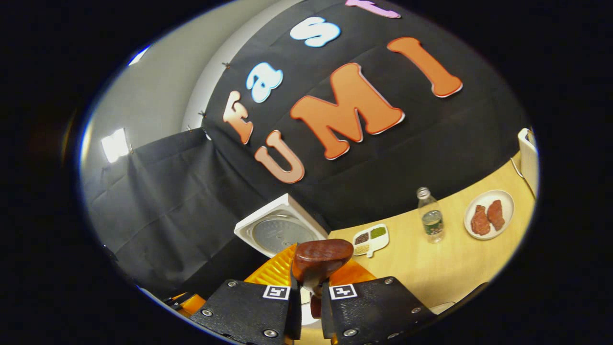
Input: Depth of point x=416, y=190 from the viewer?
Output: 495 mm.
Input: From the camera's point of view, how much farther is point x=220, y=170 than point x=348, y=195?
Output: 237 mm.
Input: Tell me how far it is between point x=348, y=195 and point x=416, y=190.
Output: 302 mm.
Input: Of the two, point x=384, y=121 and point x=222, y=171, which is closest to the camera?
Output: Point x=384, y=121.
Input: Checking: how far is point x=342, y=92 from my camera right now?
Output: 455 mm.
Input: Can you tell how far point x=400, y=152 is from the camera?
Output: 465 mm.
